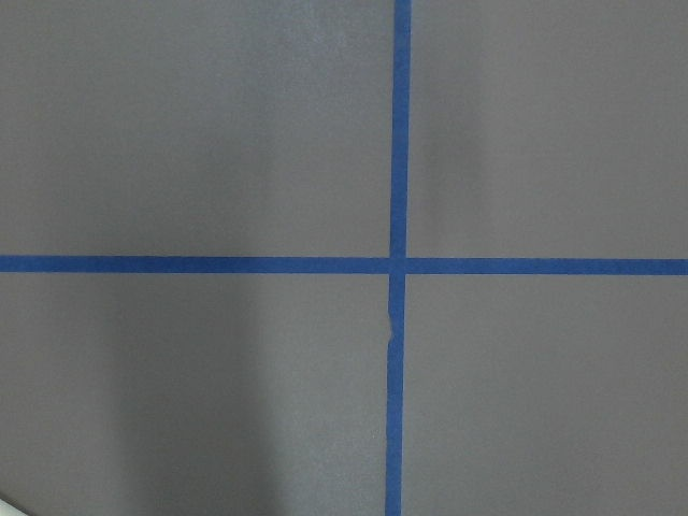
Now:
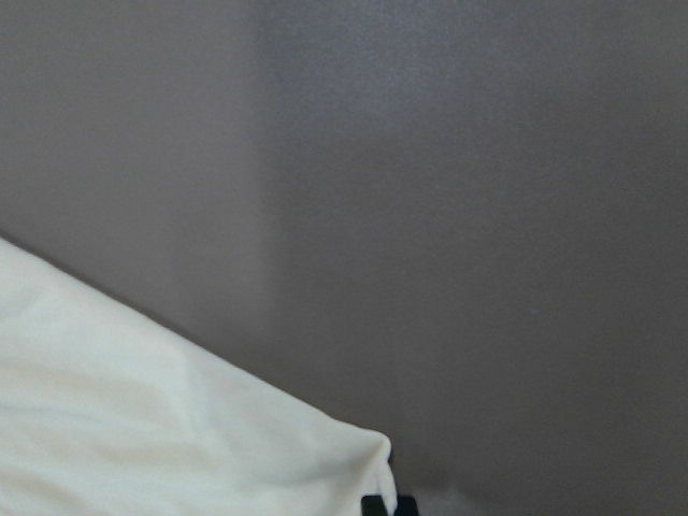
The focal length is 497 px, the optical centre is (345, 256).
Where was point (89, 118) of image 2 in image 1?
out of view
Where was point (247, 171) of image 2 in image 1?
[63, 413]
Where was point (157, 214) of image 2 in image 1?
[3, 428]
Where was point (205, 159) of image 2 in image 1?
[38, 402]
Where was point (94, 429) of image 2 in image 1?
out of view
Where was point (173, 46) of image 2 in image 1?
[26, 335]
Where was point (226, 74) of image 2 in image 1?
[57, 358]
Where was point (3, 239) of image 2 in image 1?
out of view
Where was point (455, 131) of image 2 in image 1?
[182, 412]
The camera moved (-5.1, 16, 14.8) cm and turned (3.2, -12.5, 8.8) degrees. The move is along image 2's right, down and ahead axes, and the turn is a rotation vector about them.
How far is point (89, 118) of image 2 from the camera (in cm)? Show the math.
Same point in image 1: out of view, so can't triangulate
Depth by eye ~ 18.0 cm
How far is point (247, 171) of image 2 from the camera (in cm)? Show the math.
Same point in image 1: (63, 413)
Lens distortion: small
Corrected for the turn = (63, 413) rotated by (-3.2, 12.5, -8.8) degrees = (214, 460)
Disparity in y = 460 - 171 = 289 px
Pixels from centre = 460 - 256 = 204 px
Depth = (focal length * move down - pixels from centre * move ahead) / disparity = (497 * 16 - 204 * 14.8) / 289 = (7952 - 3019.2) / 289 = 4932.8 / 289 = 17.1 cm
